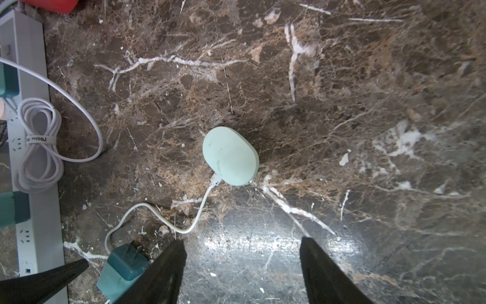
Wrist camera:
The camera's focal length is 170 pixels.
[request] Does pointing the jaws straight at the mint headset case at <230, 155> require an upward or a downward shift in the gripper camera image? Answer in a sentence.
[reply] The gripper, to aim squarely at the mint headset case at <230, 155>, must move in the image up.
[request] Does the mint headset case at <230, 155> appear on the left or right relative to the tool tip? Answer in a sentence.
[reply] For alignment with the mint headset case at <230, 155>, the direction of travel is left.
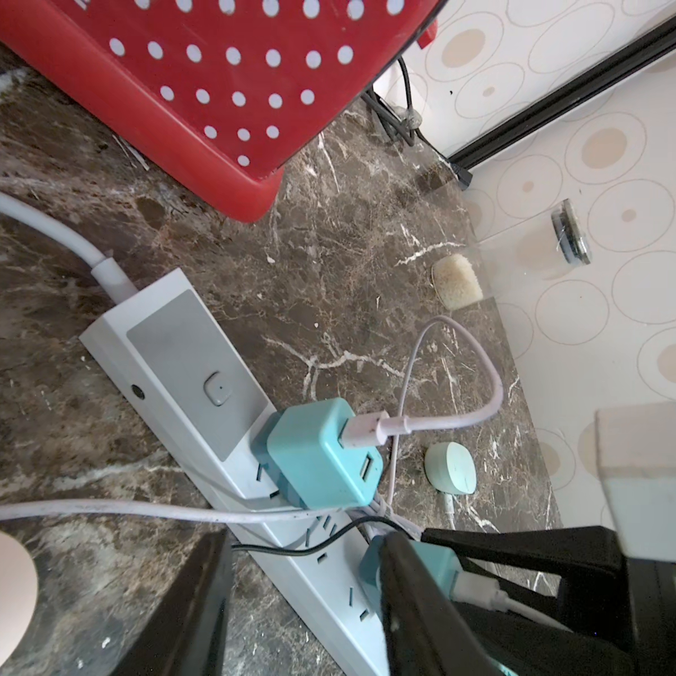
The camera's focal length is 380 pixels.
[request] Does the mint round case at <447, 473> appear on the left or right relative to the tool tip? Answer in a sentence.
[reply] For alignment with the mint round case, the direction of travel is right.
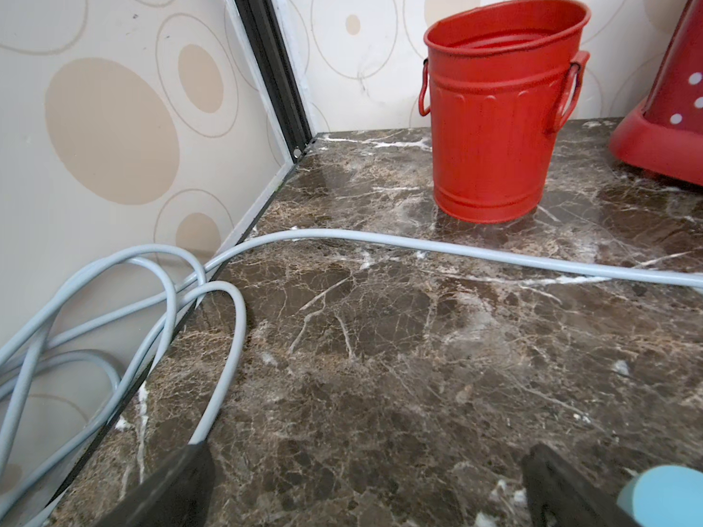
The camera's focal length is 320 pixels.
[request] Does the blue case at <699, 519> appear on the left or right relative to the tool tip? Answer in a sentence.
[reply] For alignment with the blue case at <699, 519>, the direction of travel is right.
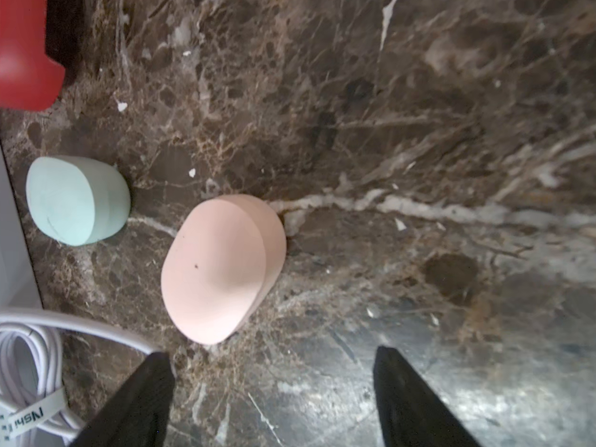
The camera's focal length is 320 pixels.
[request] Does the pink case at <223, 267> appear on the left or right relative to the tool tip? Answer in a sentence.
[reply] For alignment with the pink case at <223, 267>, the direction of travel is left.
